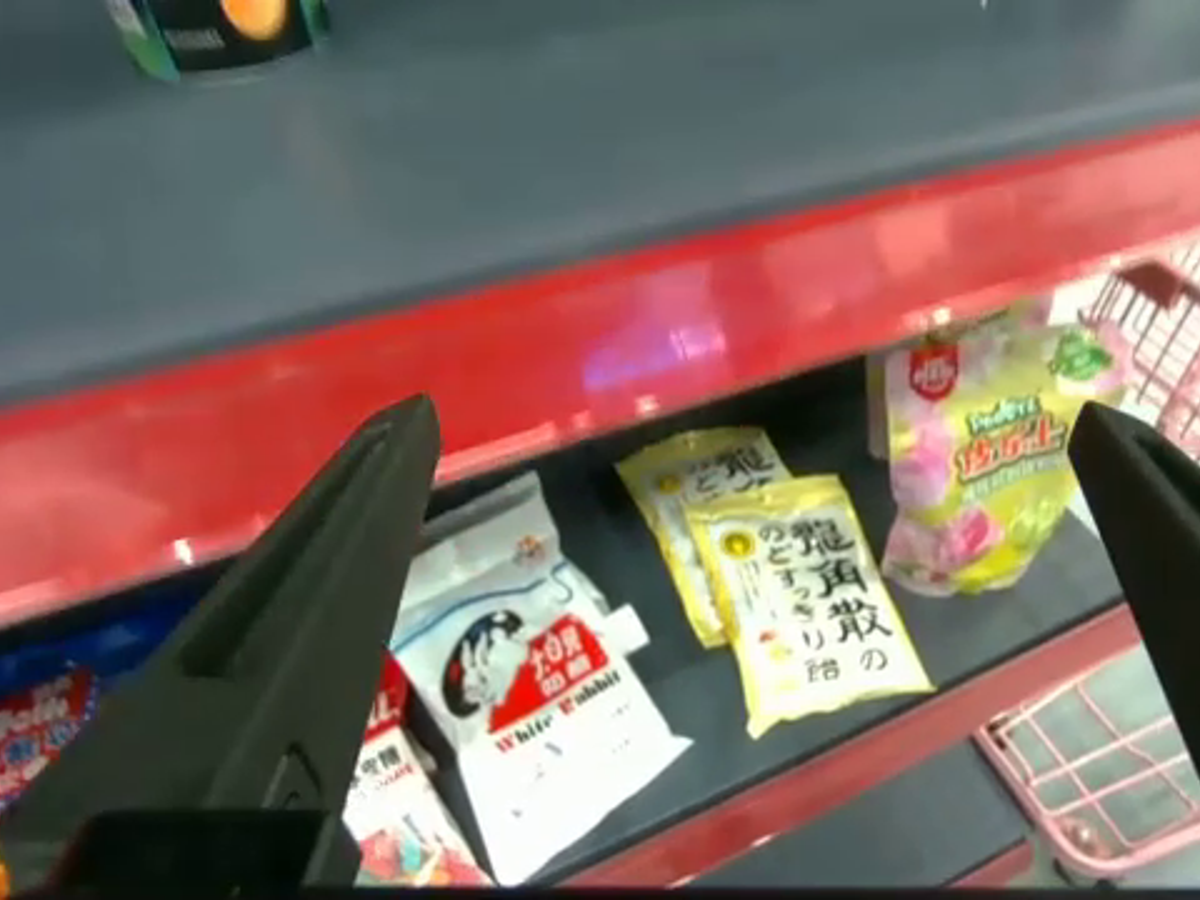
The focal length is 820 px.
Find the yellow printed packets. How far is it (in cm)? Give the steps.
Location: (813, 613)
Endpoints: (720, 624), (878, 575)
Size in the image = sqrt((878 - 720)^2 + (624 - 575)^2) = 165 px
True size: about 12.3 cm
Depth = focal length * true size / size in the image = 820 * 12.3 / 165 = 61.1 cm
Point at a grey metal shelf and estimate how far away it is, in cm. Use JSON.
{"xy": [651, 151], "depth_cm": 22.4}
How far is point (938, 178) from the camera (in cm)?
22.2
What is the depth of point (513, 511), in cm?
58.1
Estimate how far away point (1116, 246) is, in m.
0.255
